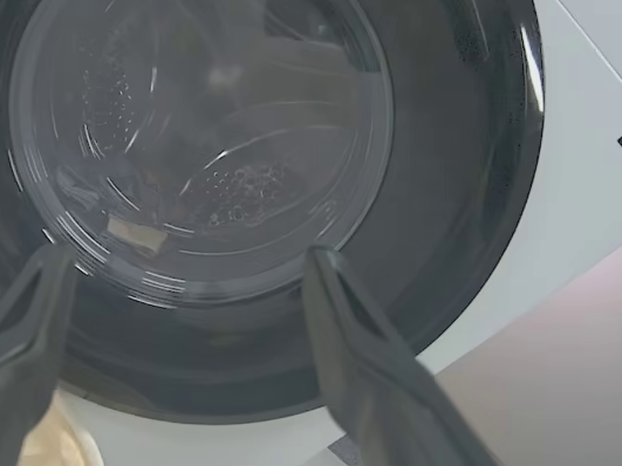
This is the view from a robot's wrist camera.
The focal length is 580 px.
Q1. i need the depth for the point at [410, 196]
[A] 43 centimeters
[B] 27 centimeters
A1. A

Q2. What is the depth value of the point at [29, 178]?
[A] 19 centimeters
[B] 41 centimeters
[C] 9 centimeters
A2. B

Q3. The point at [258, 344] — depth?
[A] 47 centimeters
[B] 26 centimeters
A3. A

Q4. The point at [164, 356] and the point at [29, 178]: distance?
[A] 7 centimeters
[B] 18 centimeters
[C] 11 centimeters
A4. B

Q5. What depth does the camera see the point at [381, 105] at?
[A] 41 centimeters
[B] 82 centimeters
A5. A

